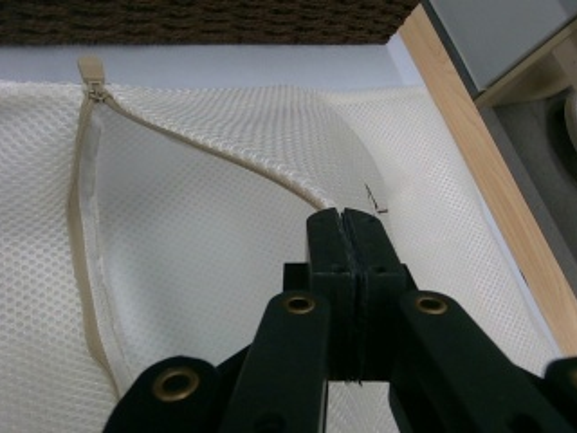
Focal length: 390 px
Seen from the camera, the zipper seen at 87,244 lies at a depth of 208 millimetres.
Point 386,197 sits 309 millimetres from the camera.
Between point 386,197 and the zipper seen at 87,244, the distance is 211 millimetres.
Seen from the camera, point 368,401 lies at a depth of 230 millimetres.
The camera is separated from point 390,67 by 372 millimetres.
